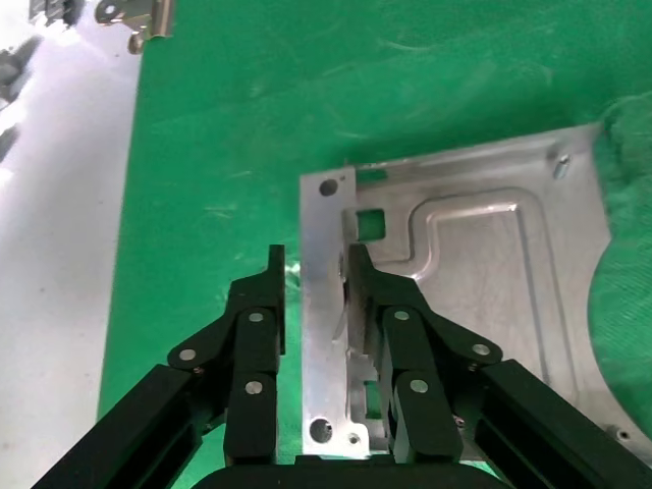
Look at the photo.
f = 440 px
So how far away from us is the surface at 634,468 in this picture?
A. 8.0 cm
B. 3.8 cm
C. 1.8 cm
D. 17.0 cm
A.
So how far away from us is the surface at 92,176 in this picture?
A. 22.9 cm
B. 43.9 cm
B.
So how far away from us is the surface at 215,245 in this picture?
A. 11.2 cm
B. 5.6 cm
C. 2.8 cm
D. 22.4 cm
D.
So how far away from us is the surface at 30,404 in this picture?
A. 68.0 cm
B. 37.6 cm
B.
So how far away from us is the surface at 492,109 in this picture?
A. 31.7 cm
B. 49.5 cm
C. 20.2 cm
D. 77.4 cm
C.
So how far away from us is the surface at 30,347 in this picture?
A. 39.6 cm
B. 81.9 cm
A.
Distance of the surface at 30,347 relative to the surface at 30,404?
A. 3.1 cm
B. 5.3 cm
C. 9.2 cm
B.
